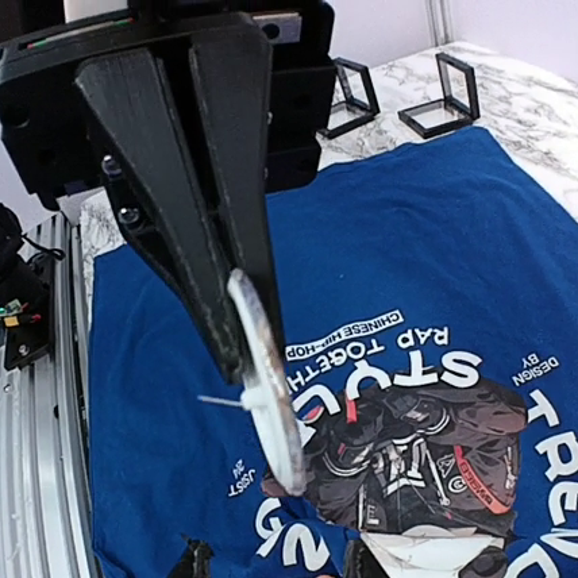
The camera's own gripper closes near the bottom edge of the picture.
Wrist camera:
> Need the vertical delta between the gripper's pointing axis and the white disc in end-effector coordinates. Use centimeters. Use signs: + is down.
-4.3
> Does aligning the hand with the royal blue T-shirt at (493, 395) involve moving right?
Yes
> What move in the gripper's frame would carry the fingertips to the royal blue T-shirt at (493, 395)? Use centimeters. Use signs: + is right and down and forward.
14.6, 7.1, 16.5
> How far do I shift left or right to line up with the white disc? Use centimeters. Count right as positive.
-0.2
